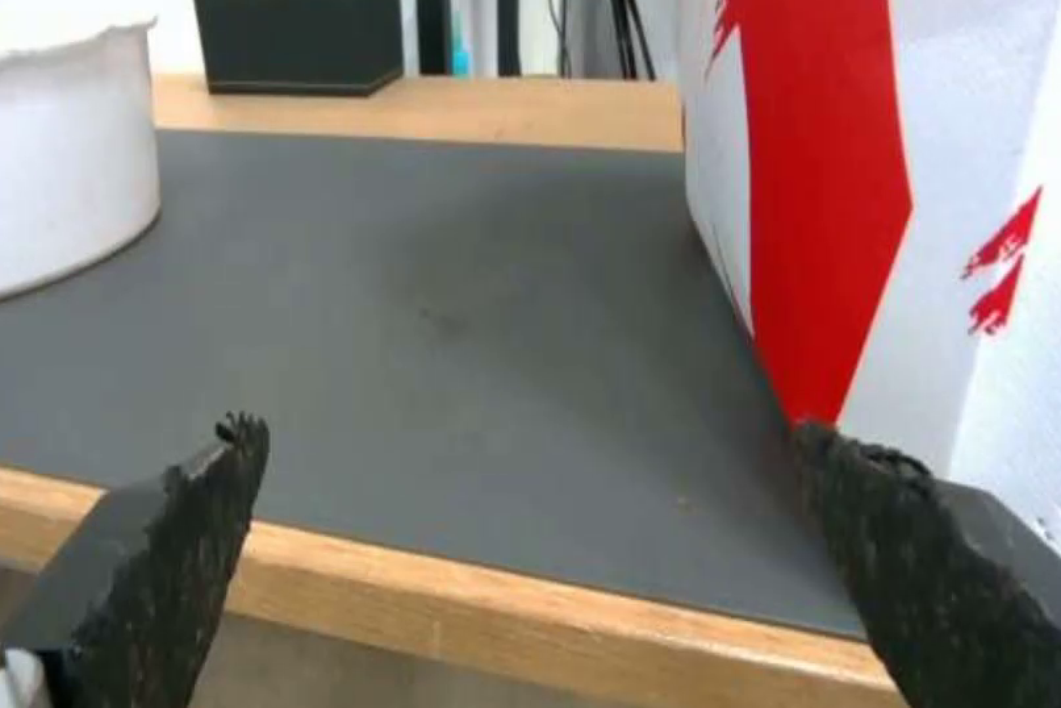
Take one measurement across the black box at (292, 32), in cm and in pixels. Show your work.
Real span ≈ 22.4 cm
Endpoints: (200, 32), (400, 32)
Span in pixels = 400 - 200 = 200 px
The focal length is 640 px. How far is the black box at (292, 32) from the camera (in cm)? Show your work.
Depth = focal length · real span / span in pixels = 640 · 22.4 / 200 = 71.7 cm
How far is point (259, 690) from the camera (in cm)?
113.9
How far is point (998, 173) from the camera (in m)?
0.133
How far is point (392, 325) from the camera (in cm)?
31.6
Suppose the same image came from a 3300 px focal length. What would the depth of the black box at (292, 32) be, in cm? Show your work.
Depth = focal length · real span / span in pixels = 3300 · 22.4 / 200 = 369.6 cm
